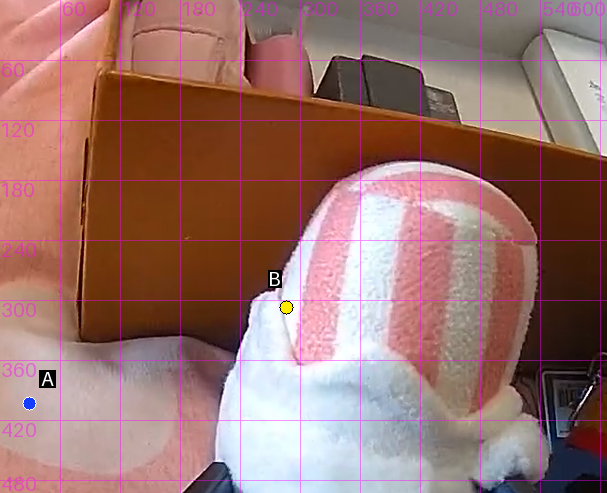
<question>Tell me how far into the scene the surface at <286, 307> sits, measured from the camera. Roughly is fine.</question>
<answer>0.13 meters</answer>
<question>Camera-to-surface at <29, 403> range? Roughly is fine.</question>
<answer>0.16 meters</answer>
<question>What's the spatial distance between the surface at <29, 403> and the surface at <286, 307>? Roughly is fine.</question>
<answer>0.08 meters</answer>
